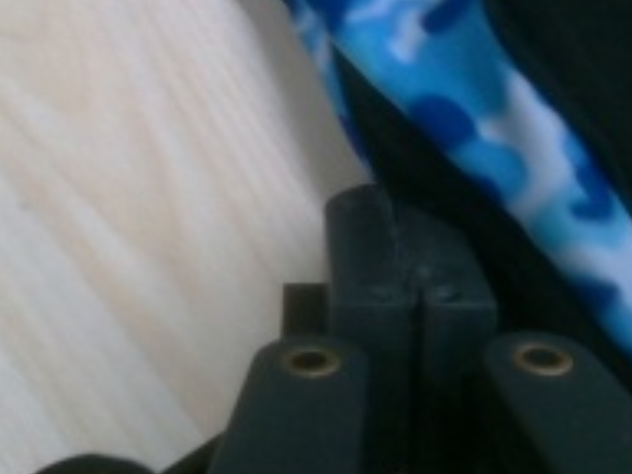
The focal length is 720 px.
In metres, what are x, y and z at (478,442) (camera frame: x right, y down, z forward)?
(0.017, 0.021, 0.075)

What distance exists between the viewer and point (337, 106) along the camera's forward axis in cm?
10.1

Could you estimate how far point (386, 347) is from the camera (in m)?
0.077

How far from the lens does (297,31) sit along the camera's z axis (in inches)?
4.79

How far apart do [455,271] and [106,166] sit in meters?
0.065

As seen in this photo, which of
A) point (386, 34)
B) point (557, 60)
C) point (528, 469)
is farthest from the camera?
point (386, 34)

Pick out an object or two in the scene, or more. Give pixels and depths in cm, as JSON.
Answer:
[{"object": "glove", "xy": [538, 47], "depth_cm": 8.3}]

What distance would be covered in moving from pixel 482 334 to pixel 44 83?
86 millimetres

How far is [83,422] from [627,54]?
0.095m

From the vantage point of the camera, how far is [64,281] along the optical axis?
115mm

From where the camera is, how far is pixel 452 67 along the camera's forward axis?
0.088 m

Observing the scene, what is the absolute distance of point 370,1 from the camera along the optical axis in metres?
0.108

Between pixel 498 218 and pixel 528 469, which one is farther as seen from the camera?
pixel 498 218

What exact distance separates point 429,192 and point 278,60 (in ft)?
0.157

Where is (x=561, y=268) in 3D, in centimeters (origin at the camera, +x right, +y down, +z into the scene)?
(2.8, 0.3, 8.1)

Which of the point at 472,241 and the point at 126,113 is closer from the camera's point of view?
the point at 472,241

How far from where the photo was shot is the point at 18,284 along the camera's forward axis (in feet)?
0.377

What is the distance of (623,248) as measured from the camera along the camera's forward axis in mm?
79
